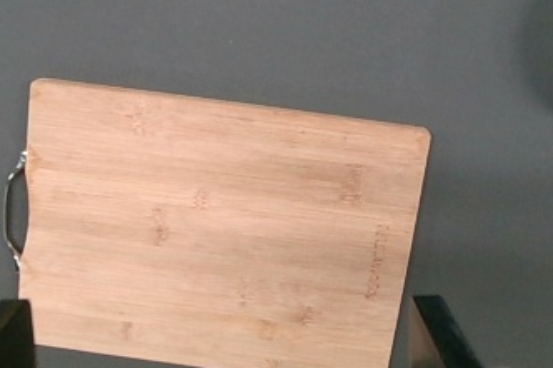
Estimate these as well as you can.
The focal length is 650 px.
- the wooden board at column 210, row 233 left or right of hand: Left.
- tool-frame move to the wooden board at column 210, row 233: Left: 3.7 cm, down: 8.9 cm and forward: 37.9 cm.
